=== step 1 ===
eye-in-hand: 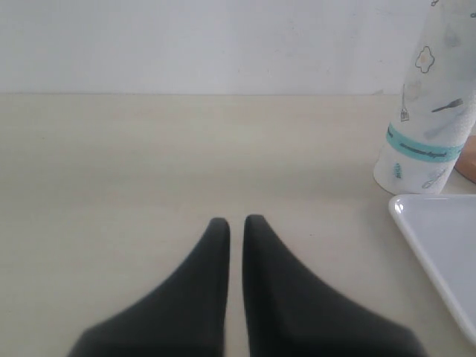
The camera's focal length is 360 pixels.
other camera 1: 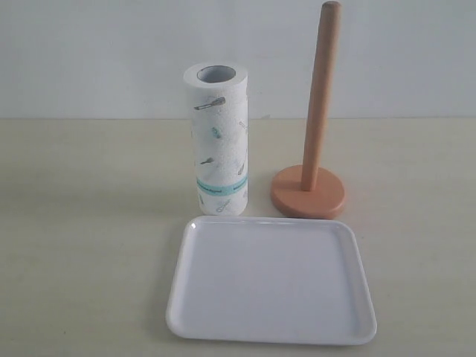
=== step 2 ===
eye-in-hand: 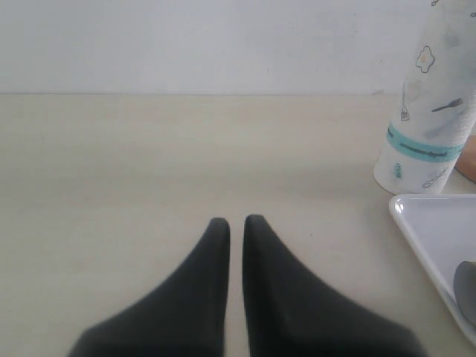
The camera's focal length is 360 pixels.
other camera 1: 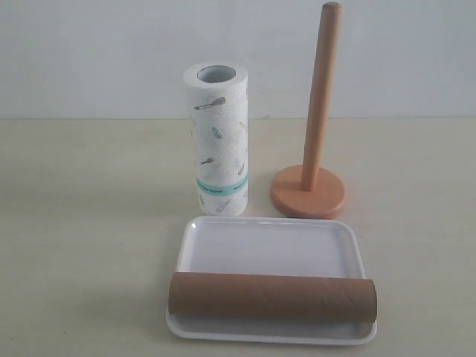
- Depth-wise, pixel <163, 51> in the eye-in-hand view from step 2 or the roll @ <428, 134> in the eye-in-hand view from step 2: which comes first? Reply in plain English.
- Measured from the camera, the closer of pixel <163, 51> in the eye-in-hand view from step 2 and the roll @ <428, 134> in the eye-in-hand view from step 2 is the roll @ <428, 134> in the eye-in-hand view from step 2.
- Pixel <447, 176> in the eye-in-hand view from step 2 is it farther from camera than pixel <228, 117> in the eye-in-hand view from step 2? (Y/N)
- N.
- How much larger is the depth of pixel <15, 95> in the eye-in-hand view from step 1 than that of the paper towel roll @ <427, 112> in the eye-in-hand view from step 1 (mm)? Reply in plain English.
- The depth of pixel <15, 95> in the eye-in-hand view from step 1 exceeds that of the paper towel roll @ <427, 112> in the eye-in-hand view from step 1 by 270 mm.
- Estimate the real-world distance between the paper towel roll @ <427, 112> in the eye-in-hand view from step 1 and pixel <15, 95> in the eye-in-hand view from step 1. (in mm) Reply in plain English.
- The distance separating the paper towel roll @ <427, 112> in the eye-in-hand view from step 1 and pixel <15, 95> in the eye-in-hand view from step 1 is roughly 643 mm.
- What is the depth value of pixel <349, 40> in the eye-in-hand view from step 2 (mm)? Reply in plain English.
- Relative to the camera, pixel <349, 40> in the eye-in-hand view from step 2 sits at a depth of 641 mm.
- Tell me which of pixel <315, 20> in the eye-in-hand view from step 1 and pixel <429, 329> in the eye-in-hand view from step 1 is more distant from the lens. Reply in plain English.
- Out of pixel <315, 20> in the eye-in-hand view from step 1 and pixel <429, 329> in the eye-in-hand view from step 1, the one further from the camera is pixel <315, 20> in the eye-in-hand view from step 1.
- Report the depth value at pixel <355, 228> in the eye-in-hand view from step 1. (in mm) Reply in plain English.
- The range from the camera to pixel <355, 228> in the eye-in-hand view from step 1 is 393 mm.
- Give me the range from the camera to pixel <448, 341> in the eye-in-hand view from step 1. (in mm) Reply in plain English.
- Measured from the camera, pixel <448, 341> in the eye-in-hand view from step 1 is 290 mm away.
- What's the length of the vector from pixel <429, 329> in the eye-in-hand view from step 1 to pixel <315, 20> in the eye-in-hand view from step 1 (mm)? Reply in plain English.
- Pixel <315, 20> in the eye-in-hand view from step 1 lies at a distance from pixel <429, 329> in the eye-in-hand view from step 1 of about 489 mm.
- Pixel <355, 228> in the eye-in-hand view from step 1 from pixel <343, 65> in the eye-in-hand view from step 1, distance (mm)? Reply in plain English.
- Taking depth into account, pixel <355, 228> in the eye-in-hand view from step 1 and pixel <343, 65> in the eye-in-hand view from step 1 are 374 mm apart.
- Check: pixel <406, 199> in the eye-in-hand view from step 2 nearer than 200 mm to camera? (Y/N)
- N.
